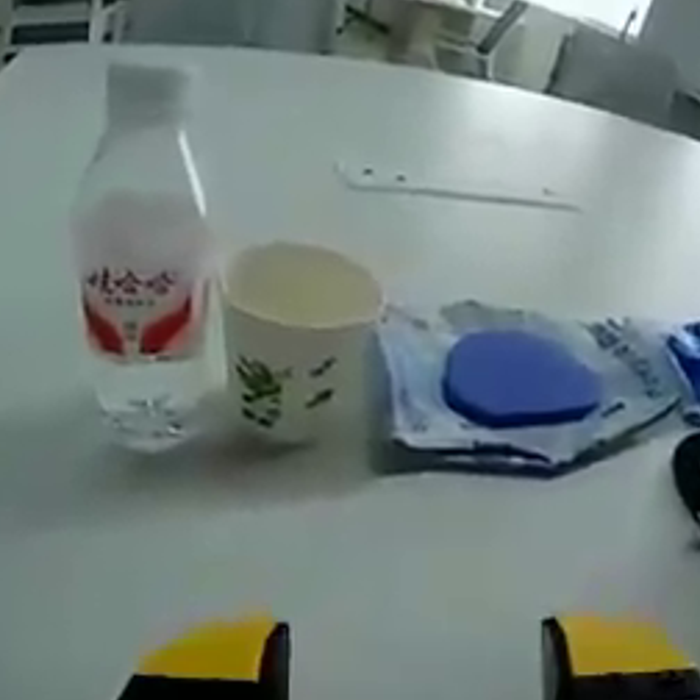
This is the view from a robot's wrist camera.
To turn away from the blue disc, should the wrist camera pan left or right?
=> left
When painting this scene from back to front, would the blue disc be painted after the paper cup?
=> no
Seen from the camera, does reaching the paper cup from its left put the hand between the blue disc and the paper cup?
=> no
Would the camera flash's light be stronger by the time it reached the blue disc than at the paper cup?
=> no
